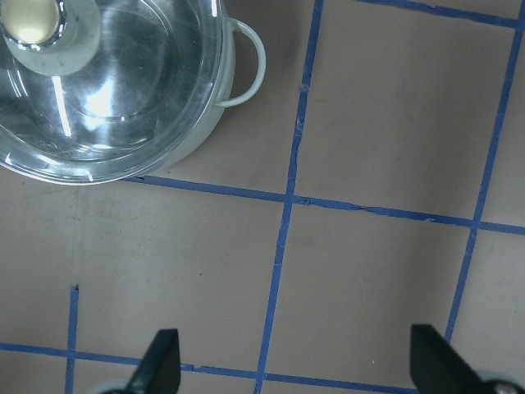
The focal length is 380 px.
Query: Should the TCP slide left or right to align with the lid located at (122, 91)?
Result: Left, judging by the image.
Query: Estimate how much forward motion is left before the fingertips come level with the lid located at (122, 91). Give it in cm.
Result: Approx. 22.6 cm.
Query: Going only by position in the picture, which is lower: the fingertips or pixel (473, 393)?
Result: In the picture, pixel (473, 393) appears lower than the fingertips.
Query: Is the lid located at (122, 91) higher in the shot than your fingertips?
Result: Yes.
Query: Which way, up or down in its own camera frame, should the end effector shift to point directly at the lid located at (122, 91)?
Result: The gripper should go up.
